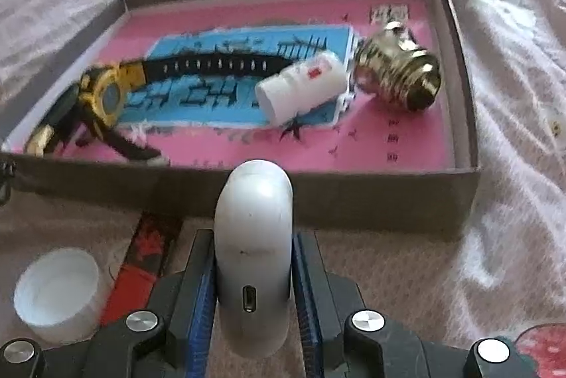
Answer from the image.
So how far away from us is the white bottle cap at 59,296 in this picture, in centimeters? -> The camera is 17.1 cm from the white bottle cap at 59,296.
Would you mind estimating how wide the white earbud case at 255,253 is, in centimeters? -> Around 1.9 cm, I'd say.
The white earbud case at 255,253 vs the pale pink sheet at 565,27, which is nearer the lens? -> The white earbud case is the nearer one.
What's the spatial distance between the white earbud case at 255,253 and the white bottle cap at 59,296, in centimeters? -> It's about 13.0 cm.
